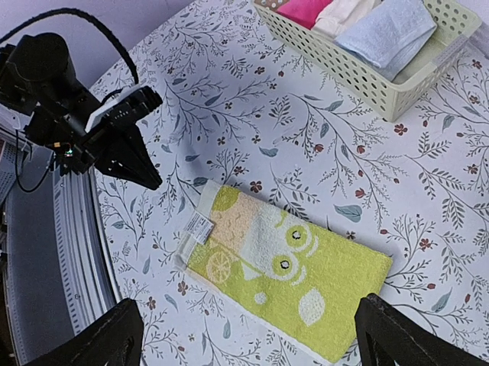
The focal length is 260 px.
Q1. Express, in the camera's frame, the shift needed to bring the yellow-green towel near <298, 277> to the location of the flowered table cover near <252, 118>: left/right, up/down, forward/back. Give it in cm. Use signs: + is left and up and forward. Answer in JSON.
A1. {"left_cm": 4.7, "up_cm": 19.5, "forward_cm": 10.5}

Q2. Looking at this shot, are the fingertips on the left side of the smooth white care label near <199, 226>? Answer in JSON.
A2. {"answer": false}

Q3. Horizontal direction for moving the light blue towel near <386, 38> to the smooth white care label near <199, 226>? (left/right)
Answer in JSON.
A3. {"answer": "left"}

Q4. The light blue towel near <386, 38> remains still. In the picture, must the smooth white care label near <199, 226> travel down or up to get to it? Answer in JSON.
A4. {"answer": "up"}

